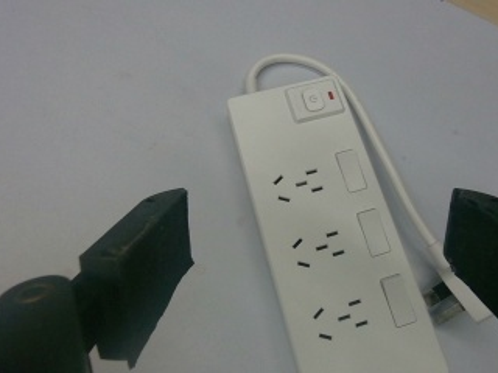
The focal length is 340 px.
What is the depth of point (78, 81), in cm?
26.8
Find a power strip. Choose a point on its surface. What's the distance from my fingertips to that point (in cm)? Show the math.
Where the fingertips would meet: pixel (312, 205), depth ≈ 11.2 cm
Power strip: pixel (354, 308), depth ≈ 20.5 cm
Forward = object depth - fingertip depth = 20.5 - 11.2 = 9.3 cm
Right of the fingertips ≈ 3.3 cm
Down from the fingertips ≈ 6.8 cm
Distance = √(forward² + right² + down²) = √(9.3² + 3.3² + 6.8²) = 12.0 cm
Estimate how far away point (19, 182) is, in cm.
24.2
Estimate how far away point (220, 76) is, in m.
0.276
